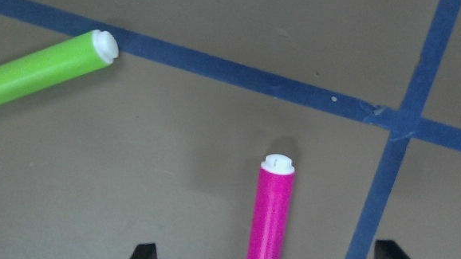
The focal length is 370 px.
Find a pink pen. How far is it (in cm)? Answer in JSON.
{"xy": [274, 194], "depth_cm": 16.1}
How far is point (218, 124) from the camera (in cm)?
17.0
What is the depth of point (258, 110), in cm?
16.9
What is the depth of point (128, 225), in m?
0.178
